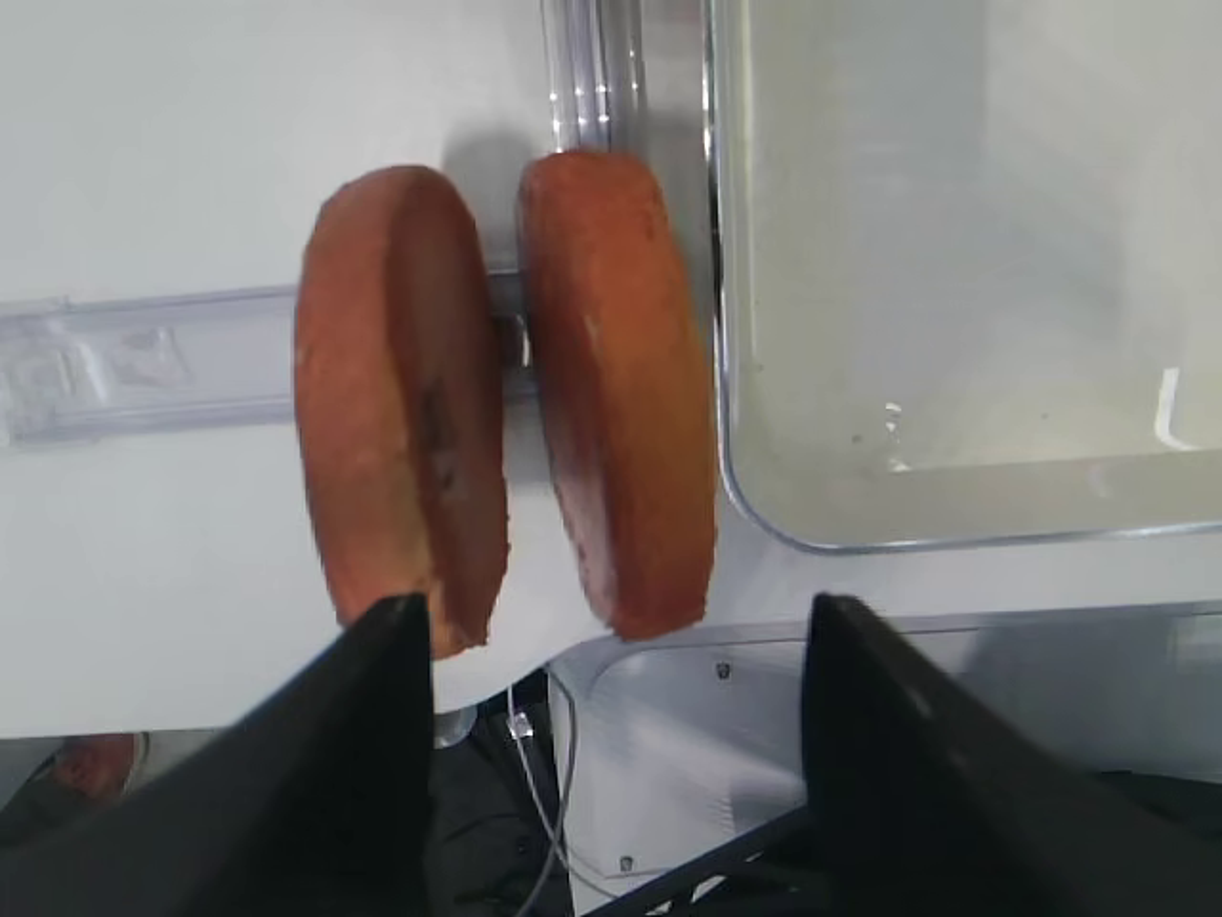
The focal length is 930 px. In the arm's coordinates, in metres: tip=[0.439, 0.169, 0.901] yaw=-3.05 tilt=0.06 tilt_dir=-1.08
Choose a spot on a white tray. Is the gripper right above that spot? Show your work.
White tray: at (969, 195)
Spot straight below the gripper: (622, 532)
Offset right in the image ≈ 0.081 m
Offset up in the image ≈ 0.044 m
Image right, in the arm's axes = (cos(yaw), sin(yaw)) = (cos(-3.05), sin(-3.05)) = (-0.996, -0.091)
Image up, in the arm's axes = (-sin(yaw), cos(yaw)) = (0.091, -0.996)
Move = offset right × image right + offset up × image up = 0.081 × (-0.996, -0.091) + 0.044 × (0.091, -0.996) = (-0.077, -0.051) m
Target = tip + move = (0.439, 0.169) + (-0.077, -0.051) = (0.362, 0.118) m
Distance to move = √((-0.077)² + (-0.051)²) = 0.092 m
Lined up (within 0.02 m)? 0.092 ≥ 0.02, so no
